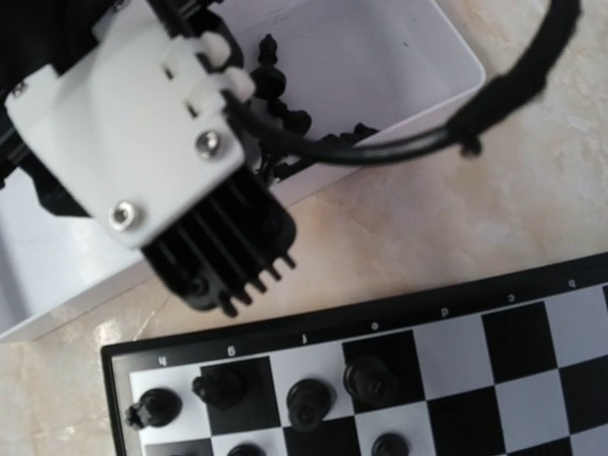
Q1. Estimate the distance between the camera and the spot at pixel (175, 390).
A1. Around 0.205 m.

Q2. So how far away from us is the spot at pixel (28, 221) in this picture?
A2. Around 0.239 m.

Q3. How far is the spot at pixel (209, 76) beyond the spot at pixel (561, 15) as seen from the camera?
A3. Around 0.036 m.

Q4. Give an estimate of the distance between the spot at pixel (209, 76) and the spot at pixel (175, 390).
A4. Around 0.146 m.

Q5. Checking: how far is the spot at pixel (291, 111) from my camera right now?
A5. Around 0.238 m.

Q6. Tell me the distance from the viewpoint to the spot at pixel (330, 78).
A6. Around 0.247 m.

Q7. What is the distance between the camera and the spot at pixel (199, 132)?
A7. Around 0.110 m.

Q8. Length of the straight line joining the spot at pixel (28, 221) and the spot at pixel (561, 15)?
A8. Around 0.254 m.

